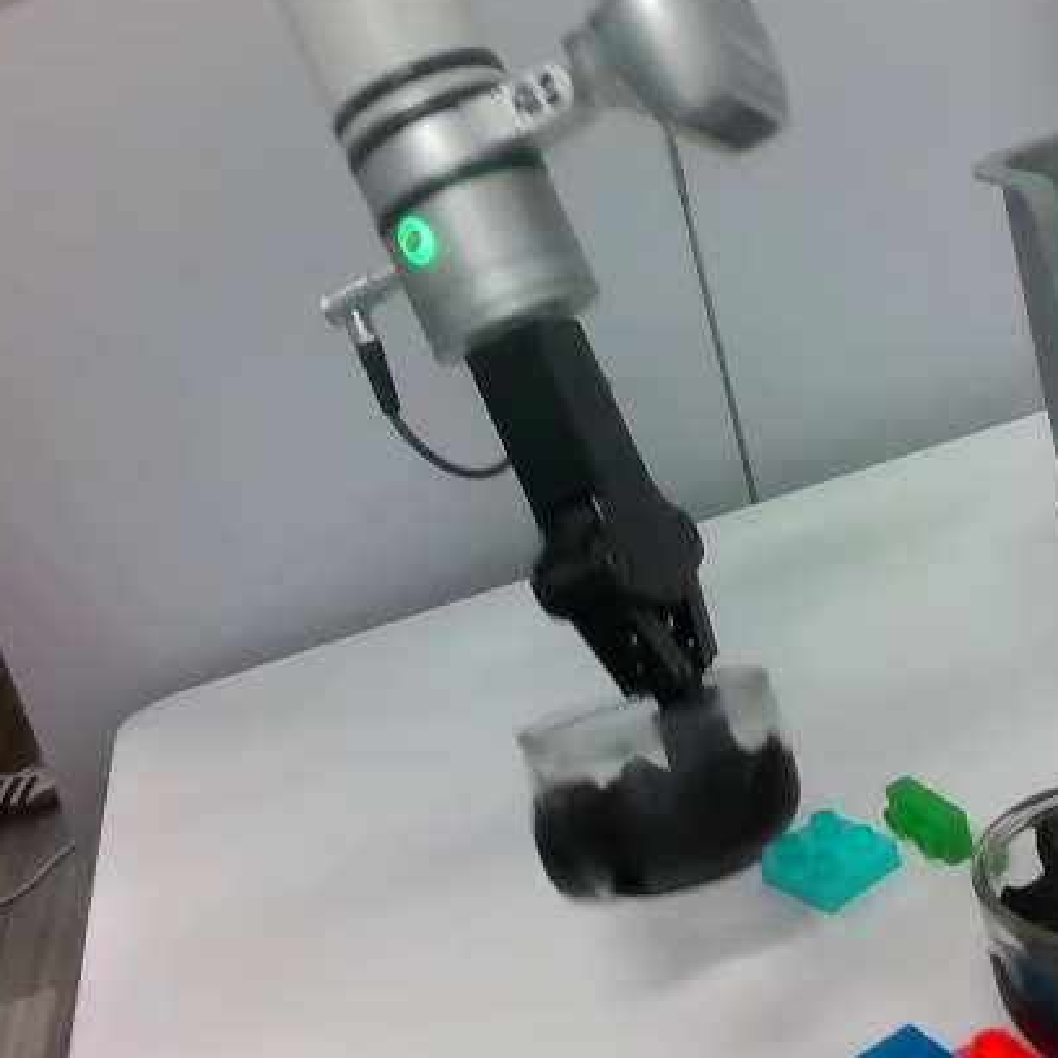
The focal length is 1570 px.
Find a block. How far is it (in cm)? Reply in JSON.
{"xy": [835, 856], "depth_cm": 50.0}
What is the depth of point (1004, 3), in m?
0.854
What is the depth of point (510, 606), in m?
0.813
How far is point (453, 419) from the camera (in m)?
0.853
